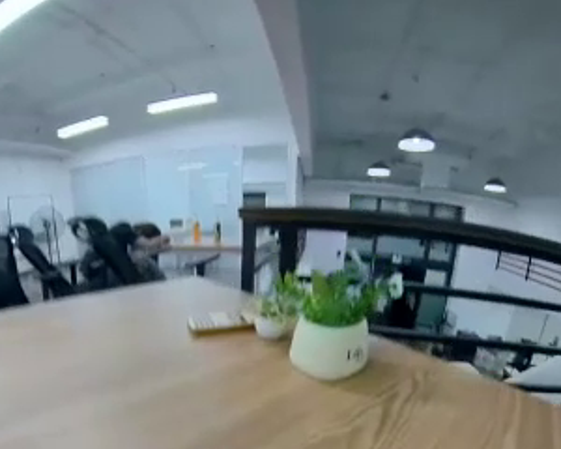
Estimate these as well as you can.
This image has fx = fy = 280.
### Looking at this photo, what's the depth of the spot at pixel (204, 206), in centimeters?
545.9 centimeters

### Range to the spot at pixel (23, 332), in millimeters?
432 millimeters

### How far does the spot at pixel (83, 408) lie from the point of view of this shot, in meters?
0.237 meters

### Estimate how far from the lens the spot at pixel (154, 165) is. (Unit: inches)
217.6 inches

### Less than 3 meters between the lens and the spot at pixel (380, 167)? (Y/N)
N

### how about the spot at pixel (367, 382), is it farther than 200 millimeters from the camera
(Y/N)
Y

